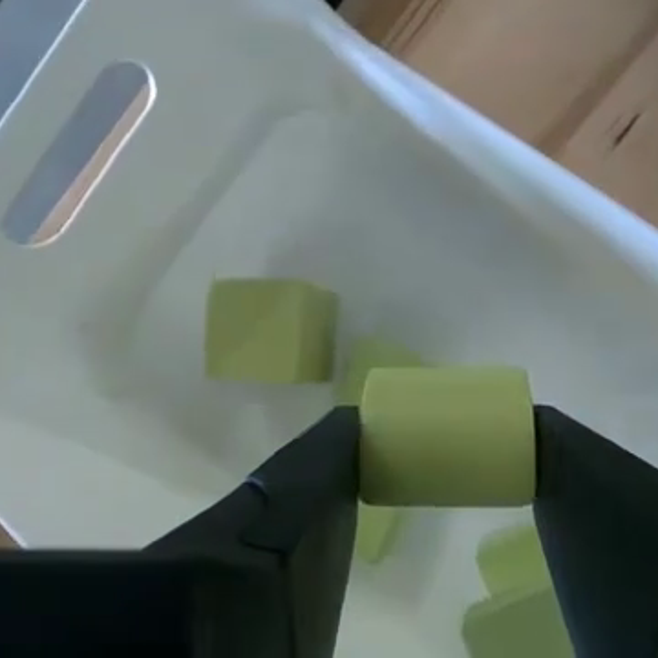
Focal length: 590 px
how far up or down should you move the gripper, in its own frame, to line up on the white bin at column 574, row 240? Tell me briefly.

Move 2.2 centimetres up.

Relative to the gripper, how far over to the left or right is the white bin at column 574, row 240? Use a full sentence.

The TCP must translate sideways to align with the white bin at column 574, row 240, by 4.2 centimetres to the right.

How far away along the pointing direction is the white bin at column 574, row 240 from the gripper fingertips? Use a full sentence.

Along the gripper's pointing direction, the white bin at column 574, row 240 lies ahead of the fingertips by 7.4 centimetres.

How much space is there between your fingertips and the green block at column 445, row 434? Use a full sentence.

The green block at column 445, row 434 sits 1.6 centimetres from the gripper's fingertips.

